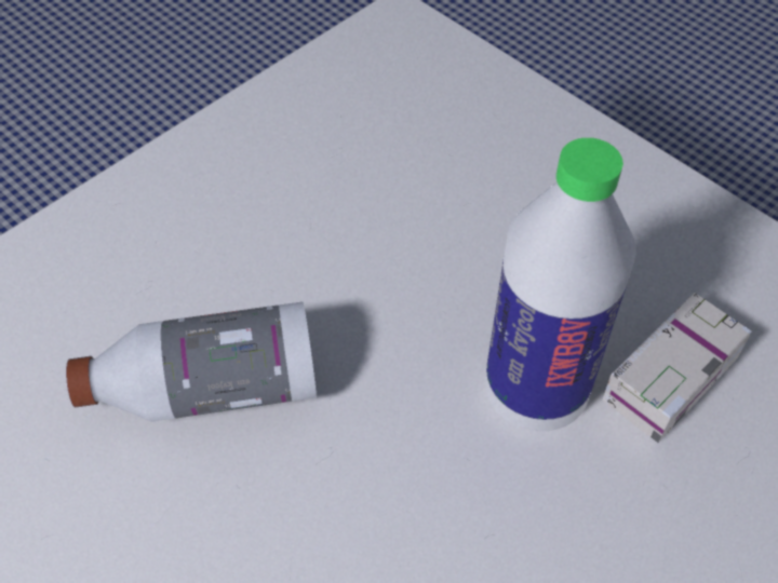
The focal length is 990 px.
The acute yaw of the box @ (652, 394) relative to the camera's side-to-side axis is 45 deg.
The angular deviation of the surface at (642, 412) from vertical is 0 deg.
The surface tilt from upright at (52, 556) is 90 deg.
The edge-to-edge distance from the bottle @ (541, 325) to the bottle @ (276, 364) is 10.7 centimeters.
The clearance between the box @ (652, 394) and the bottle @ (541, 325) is 0.8 centimeters.
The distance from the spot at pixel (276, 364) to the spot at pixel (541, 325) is 16.0 centimeters.
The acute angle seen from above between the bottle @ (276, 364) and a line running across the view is 10 deg.
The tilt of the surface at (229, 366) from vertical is 51 deg.
